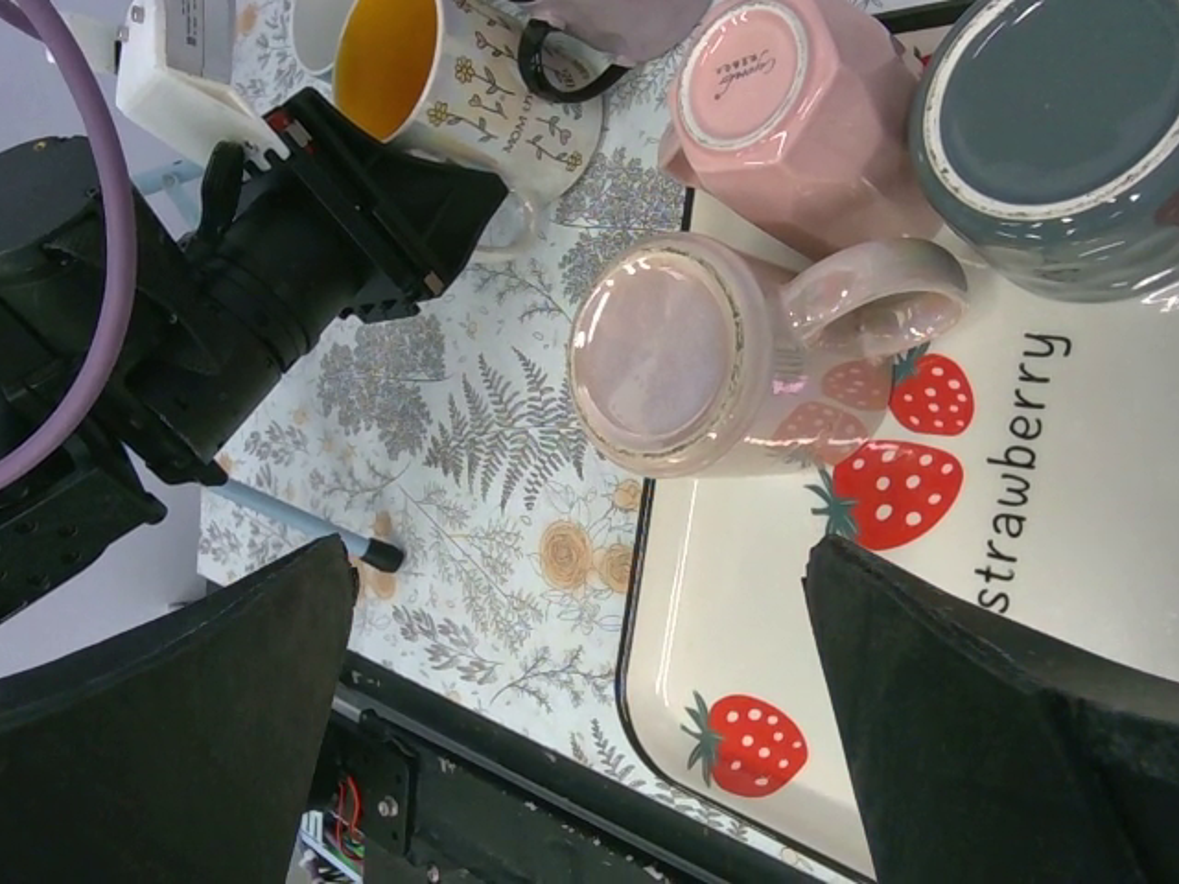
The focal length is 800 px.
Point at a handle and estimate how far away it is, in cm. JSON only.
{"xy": [875, 275], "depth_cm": 24.7}
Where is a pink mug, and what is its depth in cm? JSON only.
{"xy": [794, 87], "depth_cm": 24.2}
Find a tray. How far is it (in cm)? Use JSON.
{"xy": [1130, 501], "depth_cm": 27.8}
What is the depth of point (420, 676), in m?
0.538
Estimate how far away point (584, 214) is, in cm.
45.0
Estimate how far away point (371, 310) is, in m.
0.374
